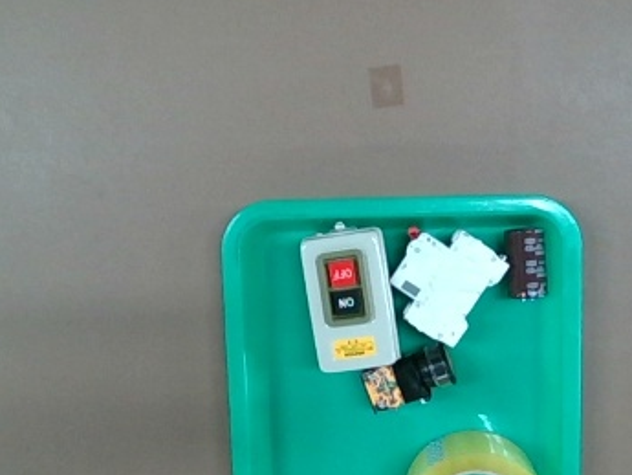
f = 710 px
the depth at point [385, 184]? 21.3 inches
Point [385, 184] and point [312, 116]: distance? 3.0 inches
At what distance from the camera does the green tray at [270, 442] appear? 22.2 inches
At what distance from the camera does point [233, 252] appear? 20.8 inches
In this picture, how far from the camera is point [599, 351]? 20.7 inches
